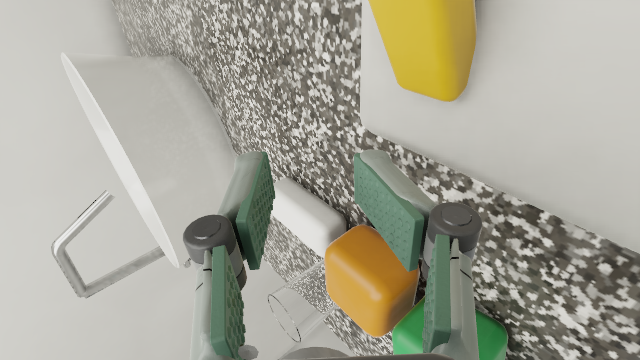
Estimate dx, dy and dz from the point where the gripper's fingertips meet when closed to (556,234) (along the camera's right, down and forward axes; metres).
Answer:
(0.120, 0.024, 0.035)

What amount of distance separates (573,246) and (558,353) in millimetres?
82

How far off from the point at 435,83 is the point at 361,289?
0.188m

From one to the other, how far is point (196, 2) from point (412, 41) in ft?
1.200

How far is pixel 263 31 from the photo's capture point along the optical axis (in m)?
0.295

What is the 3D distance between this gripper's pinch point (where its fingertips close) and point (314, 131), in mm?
172

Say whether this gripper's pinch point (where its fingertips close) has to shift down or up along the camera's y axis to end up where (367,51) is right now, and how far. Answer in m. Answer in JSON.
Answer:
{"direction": "up", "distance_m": 0.049}

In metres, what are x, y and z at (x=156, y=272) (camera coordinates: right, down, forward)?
(-0.482, 0.273, 0.985)

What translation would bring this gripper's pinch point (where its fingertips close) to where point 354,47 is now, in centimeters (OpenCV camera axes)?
(2.1, -9.2, 8.5)

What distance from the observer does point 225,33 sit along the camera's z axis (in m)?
0.350

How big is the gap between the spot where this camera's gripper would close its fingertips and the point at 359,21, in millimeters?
128

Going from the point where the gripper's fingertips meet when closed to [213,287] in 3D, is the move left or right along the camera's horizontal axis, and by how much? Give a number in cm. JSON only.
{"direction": "left", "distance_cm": 2.9}

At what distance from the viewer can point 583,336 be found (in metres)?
0.185

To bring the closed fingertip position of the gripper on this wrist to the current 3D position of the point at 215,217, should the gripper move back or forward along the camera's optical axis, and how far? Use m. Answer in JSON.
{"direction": "back", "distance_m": 0.030}

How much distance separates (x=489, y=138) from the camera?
0.317 ft

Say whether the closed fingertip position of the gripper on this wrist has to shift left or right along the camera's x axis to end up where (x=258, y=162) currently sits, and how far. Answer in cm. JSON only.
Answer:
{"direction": "left", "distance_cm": 2.6}

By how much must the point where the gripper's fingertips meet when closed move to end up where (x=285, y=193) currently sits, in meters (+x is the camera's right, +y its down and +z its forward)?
(-0.038, 0.010, 0.212)

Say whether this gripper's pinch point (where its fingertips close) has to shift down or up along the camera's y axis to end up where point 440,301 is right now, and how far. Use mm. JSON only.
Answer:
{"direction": "down", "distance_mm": 24}

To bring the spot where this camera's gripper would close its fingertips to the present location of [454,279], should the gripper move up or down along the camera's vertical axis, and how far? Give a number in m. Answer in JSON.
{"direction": "down", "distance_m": 0.021}

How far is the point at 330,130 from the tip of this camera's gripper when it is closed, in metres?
0.153
